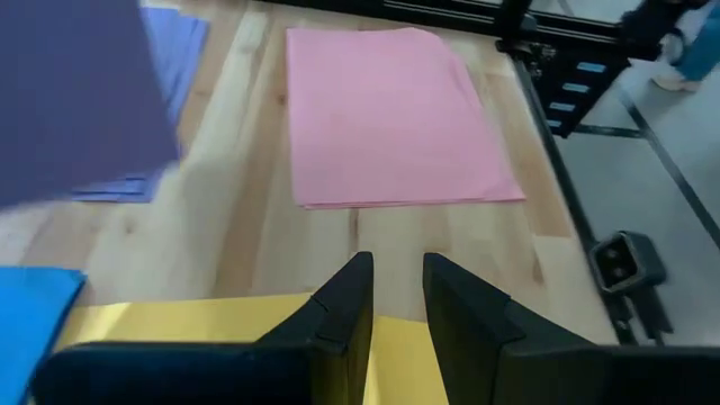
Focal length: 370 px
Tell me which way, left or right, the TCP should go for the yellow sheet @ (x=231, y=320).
Left
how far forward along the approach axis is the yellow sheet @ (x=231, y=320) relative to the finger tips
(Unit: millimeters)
136 mm
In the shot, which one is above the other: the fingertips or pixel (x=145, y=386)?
The fingertips
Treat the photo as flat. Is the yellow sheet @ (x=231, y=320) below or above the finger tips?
Below
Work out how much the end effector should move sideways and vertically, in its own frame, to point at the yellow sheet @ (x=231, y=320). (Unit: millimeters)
Left by 112 mm, down by 122 mm
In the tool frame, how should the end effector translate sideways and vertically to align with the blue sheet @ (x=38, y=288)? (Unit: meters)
Left by 0.253 m, down by 0.094 m
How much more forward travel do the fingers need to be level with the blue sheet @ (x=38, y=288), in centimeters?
13.5 cm
